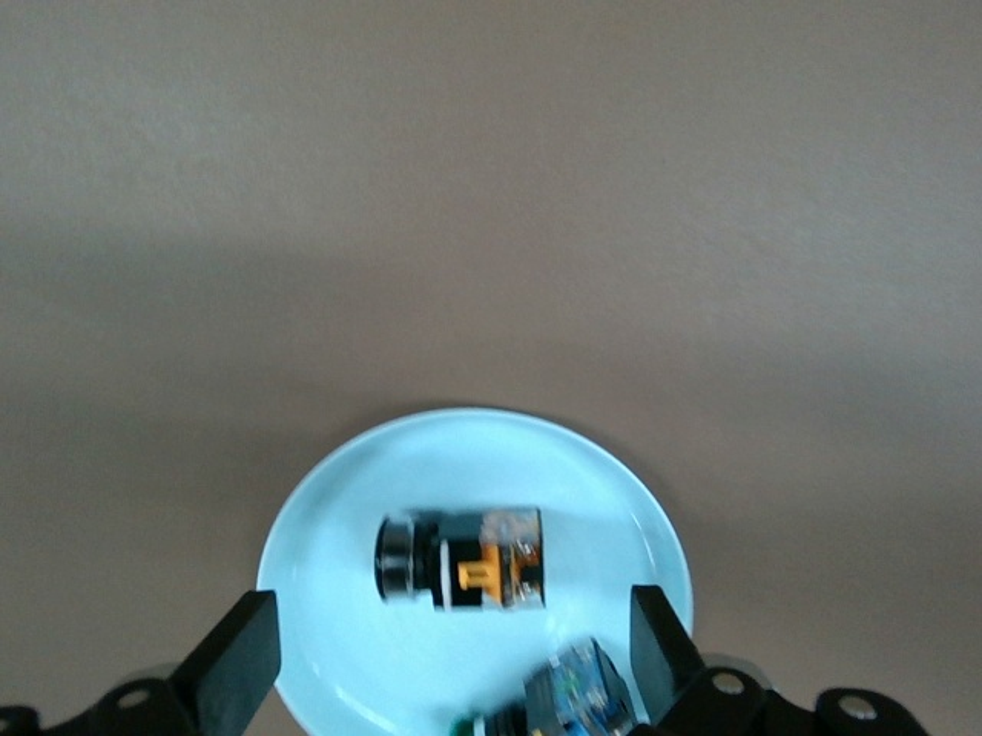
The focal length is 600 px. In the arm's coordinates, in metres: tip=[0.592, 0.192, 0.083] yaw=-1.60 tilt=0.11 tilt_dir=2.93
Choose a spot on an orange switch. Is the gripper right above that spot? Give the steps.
Orange switch: pixel (462, 560)
Going straight down, the gripper lands at: (475, 478)
Gap right in the image ≈ -0.004 m
Gap up in the image ≈ -0.021 m
Image right, in the arm's axes = (cos(yaw), sin(yaw)) = (cos(-1.60), sin(-1.60)) = (-0.029, -1.000)
Image up, in the arm's axes = (-sin(yaw), cos(yaw)) = (1.000, -0.029)
Move = gap right × image right + gap up × image up = -0.004 × (-0.029, -1.000) + (-0.021) × (1.000, -0.029) = (-0.021, 0.005) m
New position = tip + move = (0.592, 0.192) + (-0.021, 0.005) = (0.571, 0.197) m
Distance to move = √((-0.021)² + 0.005²) = 0.022 m
Lined up (within 0.02 m)? 0.022 ≥ 0.02, so no
